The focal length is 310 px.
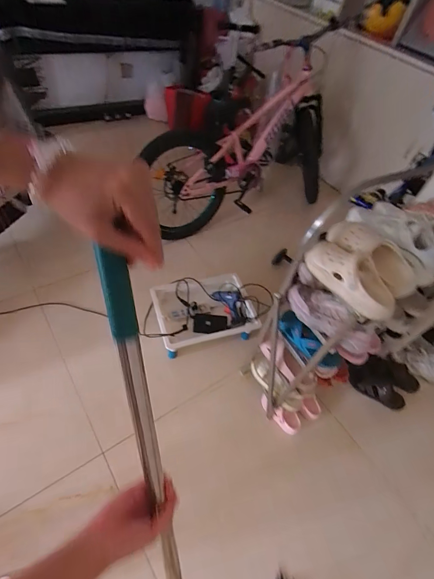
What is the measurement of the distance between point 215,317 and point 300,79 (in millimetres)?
1144

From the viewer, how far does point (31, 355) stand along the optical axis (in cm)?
121.7

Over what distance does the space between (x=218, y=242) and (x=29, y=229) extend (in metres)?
0.953

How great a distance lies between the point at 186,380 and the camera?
4.002ft

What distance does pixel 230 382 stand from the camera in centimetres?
123.7

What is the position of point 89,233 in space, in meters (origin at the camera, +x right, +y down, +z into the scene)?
(-0.104, -0.046, 0.252)

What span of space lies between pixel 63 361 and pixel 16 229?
678mm

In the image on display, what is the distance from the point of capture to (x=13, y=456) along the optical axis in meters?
0.997

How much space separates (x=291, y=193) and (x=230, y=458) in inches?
55.88

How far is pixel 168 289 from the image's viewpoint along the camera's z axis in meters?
1.329

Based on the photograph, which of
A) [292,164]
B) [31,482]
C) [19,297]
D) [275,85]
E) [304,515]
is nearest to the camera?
[31,482]

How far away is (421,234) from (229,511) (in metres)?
1.036

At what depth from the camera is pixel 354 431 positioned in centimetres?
119.5

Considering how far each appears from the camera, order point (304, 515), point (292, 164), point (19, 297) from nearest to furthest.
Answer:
point (304, 515) < point (19, 297) < point (292, 164)

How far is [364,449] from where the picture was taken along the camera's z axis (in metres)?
1.158

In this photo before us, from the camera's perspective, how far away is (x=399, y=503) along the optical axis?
3.451ft

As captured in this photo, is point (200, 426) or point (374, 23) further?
point (374, 23)

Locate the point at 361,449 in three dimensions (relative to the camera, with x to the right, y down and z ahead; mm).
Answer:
(541, 600, 1162)

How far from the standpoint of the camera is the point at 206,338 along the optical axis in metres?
1.242

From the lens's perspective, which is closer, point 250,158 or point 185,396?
point 185,396

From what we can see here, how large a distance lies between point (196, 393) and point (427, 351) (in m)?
0.994

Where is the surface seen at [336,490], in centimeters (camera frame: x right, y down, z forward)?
(42.8, 72.1, 111.1)

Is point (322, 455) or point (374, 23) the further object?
point (374, 23)
